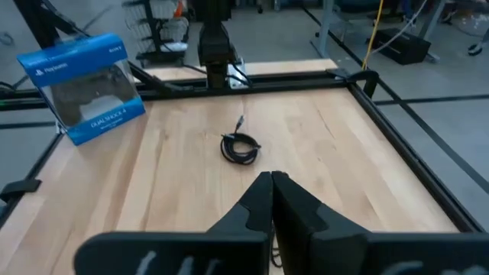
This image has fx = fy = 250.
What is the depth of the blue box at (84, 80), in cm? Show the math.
Physical span ≈ 18.7 cm
Opposite edges: (66, 43), (108, 129)
Apparent span = √((108 - 66)² + (129 - 43)²) = 96 px
Depth = focal length · physical span / apparent span = 250 · 18.7 / 96 = 48.7 cm
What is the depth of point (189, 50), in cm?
275.3
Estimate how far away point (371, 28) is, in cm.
328.8
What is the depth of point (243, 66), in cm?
73.1
